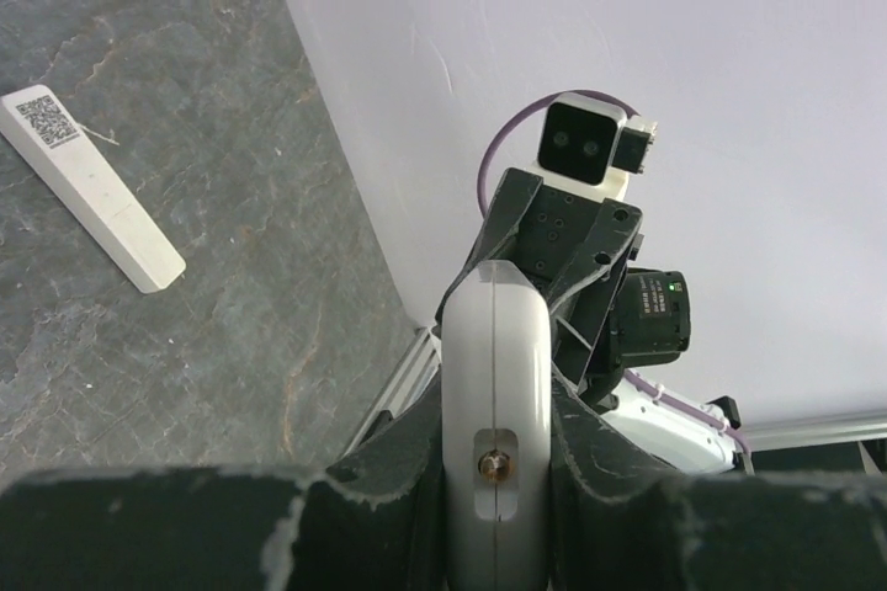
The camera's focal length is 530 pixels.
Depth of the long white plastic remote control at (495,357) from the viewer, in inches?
around 3.3 in
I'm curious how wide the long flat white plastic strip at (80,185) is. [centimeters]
around 3.9 cm
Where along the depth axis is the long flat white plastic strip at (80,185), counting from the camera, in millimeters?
around 353 mm
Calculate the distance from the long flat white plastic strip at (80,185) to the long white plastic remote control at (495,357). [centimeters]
around 40.0 cm
